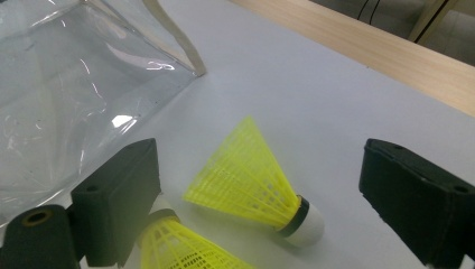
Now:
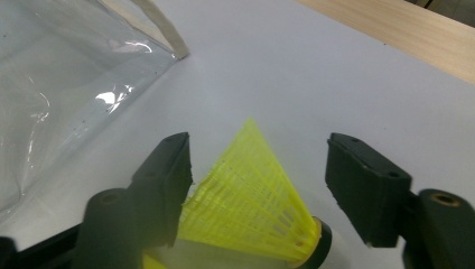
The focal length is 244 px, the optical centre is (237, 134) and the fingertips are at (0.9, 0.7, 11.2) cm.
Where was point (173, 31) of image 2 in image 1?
[195, 54]
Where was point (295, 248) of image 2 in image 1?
[281, 215]
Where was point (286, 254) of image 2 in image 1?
[273, 219]
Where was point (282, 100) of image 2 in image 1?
[283, 109]
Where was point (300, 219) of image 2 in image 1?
[289, 195]
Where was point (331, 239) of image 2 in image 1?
[308, 209]
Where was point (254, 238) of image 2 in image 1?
[249, 204]
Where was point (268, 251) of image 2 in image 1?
[259, 215]
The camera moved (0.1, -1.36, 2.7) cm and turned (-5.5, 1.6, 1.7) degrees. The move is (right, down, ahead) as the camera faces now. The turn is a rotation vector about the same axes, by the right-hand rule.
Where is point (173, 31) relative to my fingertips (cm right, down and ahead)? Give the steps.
In image 1: (195, 54)
Lens distortion: small
Without the rotation = (195, 54) rotated by (5.5, -1.6, -1.7) degrees = (183, 28)
Parallax in x = 183 - 173 = 10 px
Pixels from centre = 183 - 237 = -54 px
Depth = (focal length × move right - pixels from centre × move ahead) / parallax = (244 × 0.1 - (-54) × 2.7) / 10 = (24.4 - (-145.8)) / 10 = 170.2 / 10 = 17.0 cm
Right of the camera = (x - centre x) × depth / focal length = (173 - 237) × 17.0 / 244 = -4.5 cm
Down from the camera = (y - centre y) × depth / focal length = (31 - 134) × 17.0 / 244 = -7.2 cm
Offset = (right, down, depth) - fingertips = (-4.5, -7.2, 17.0) - (0.9, 0.7, 11.2) = (-5.4, -7.9, 5.8) cm
Would closing now pinch that exact spot? no
